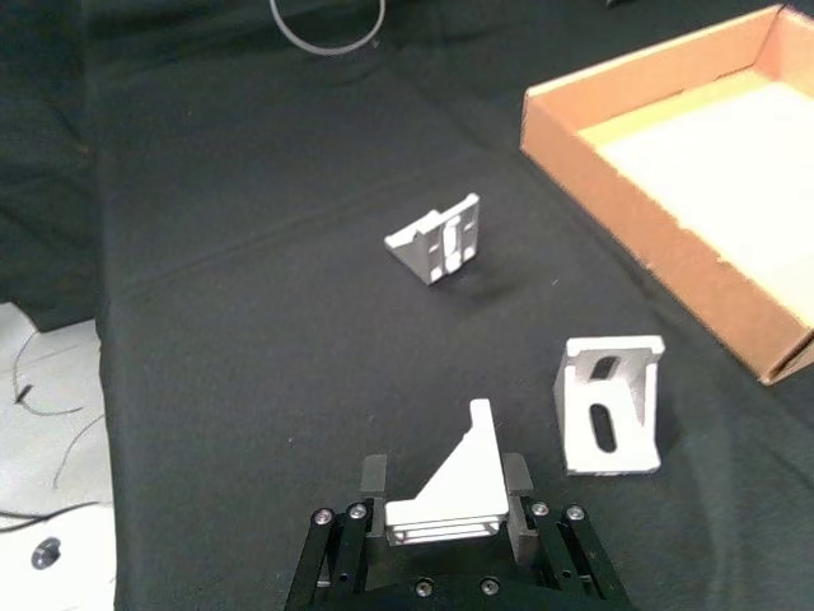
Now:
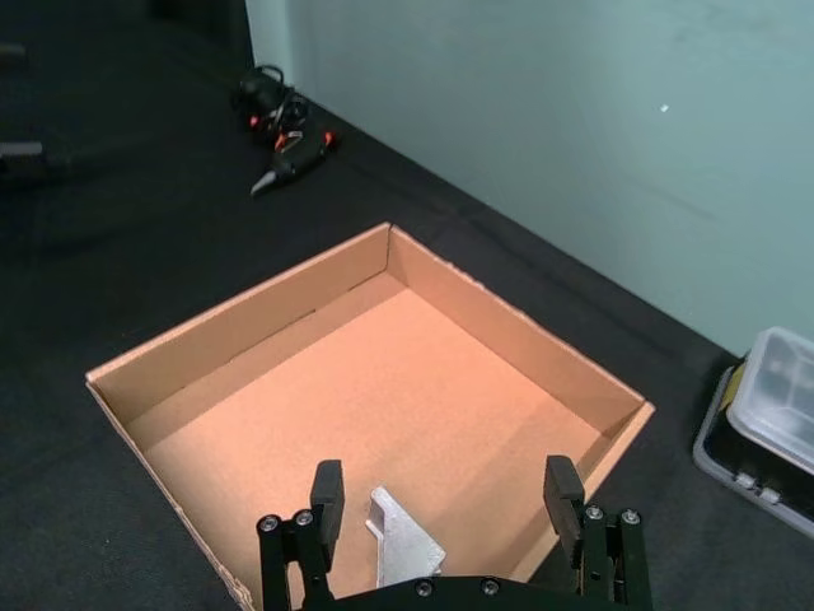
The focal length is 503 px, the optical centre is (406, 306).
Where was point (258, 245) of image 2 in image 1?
[618, 43]
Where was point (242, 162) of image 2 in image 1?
out of view
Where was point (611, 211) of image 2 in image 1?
out of view
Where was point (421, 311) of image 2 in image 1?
[794, 101]
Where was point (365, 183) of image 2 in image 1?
out of view
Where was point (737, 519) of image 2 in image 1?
out of view
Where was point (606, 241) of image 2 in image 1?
out of view
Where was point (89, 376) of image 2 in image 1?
[530, 91]
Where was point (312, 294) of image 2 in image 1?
[687, 72]
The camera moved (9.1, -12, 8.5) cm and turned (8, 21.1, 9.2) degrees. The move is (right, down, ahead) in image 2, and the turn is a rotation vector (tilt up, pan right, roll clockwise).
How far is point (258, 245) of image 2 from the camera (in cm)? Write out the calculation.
Match in image 1: (618, 43)
Lens distortion: small
Corrected for the turn = (618, 43) rotated by (-8, -21.1, -9.2) degrees = (383, 128)
Shift in x = 383 - 258 = 125 px
Pixels from centre = 383 - 406 = -23 px
Depth = (focal length * move right - pixels from centre * move ahead) / shift = (503 * 9.1 - (-23) * 8.5) / 125 = (4577.3 - (-195.5)) / 125 = 4772.8 / 125 = 38.2 cm
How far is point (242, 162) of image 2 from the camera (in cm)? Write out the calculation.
Match in image 1: out of view, so can't triangulate
Estimated depth: about 45.4 cm
